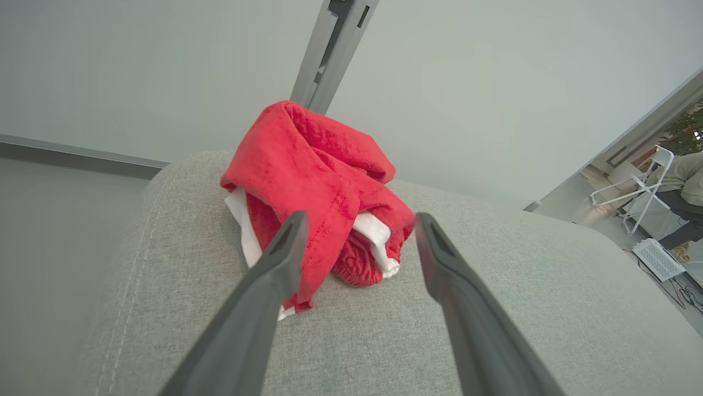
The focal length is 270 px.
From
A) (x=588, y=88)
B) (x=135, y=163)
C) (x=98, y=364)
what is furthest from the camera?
(x=588, y=88)

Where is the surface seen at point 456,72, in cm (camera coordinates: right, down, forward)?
(22.6, -26.7, 57.0)

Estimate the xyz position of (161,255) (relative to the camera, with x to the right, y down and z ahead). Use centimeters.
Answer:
(-14.3, 4.4, 19.9)

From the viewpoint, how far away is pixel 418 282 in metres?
0.250

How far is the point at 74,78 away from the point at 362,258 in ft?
1.849

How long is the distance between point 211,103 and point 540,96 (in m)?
0.760

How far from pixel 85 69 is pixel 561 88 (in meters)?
0.992

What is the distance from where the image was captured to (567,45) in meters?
0.573

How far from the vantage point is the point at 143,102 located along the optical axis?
472 mm

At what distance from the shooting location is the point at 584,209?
7.365ft

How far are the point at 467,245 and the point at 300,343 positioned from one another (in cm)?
24.0

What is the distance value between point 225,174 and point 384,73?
1.493 ft

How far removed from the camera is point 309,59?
491 millimetres

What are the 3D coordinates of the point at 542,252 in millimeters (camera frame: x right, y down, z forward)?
(302, 87, 418)

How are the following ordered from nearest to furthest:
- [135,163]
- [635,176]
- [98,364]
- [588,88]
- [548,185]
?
[98,364], [135,163], [588,88], [548,185], [635,176]

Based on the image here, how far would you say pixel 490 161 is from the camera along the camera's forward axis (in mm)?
805

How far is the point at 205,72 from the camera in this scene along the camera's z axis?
46.2 cm

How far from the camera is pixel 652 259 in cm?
190.7

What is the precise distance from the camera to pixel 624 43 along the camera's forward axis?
59.8cm

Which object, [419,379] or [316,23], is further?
[316,23]

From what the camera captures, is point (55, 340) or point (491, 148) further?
point (491, 148)

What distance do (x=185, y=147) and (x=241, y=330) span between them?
603 mm
